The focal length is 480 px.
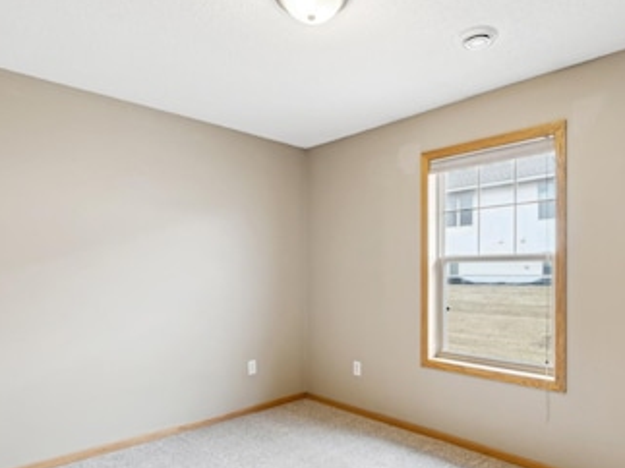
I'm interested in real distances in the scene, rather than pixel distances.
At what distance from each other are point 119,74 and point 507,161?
2.42 meters

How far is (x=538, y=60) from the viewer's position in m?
2.67

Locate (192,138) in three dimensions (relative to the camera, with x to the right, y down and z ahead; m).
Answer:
(-0.89, -0.70, 3.74)

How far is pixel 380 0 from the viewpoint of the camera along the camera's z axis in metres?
2.15

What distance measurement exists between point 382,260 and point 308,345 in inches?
46.1

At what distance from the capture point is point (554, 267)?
2.72 metres

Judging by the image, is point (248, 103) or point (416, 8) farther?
point (248, 103)

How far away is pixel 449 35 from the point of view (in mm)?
2433

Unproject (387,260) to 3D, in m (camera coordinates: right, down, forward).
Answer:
(0.60, 0.22, 3.71)

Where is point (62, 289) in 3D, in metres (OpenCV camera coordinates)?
(-1.54, 0.36, 3.03)

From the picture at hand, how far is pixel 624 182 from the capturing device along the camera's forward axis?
2465 mm

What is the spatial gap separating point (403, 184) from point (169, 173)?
172 centimetres

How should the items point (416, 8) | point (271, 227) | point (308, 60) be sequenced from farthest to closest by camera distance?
point (271, 227), point (308, 60), point (416, 8)

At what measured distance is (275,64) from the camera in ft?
9.15

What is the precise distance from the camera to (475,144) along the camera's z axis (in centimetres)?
317

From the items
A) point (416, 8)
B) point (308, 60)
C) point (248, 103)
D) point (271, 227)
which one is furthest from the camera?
point (271, 227)

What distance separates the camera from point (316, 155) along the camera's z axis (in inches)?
174

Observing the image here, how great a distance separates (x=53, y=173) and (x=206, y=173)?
3.50 feet

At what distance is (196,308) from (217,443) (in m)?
1.00

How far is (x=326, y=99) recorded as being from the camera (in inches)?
130

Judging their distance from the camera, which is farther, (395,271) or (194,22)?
(395,271)

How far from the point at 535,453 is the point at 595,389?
555mm

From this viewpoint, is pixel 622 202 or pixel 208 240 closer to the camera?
pixel 622 202
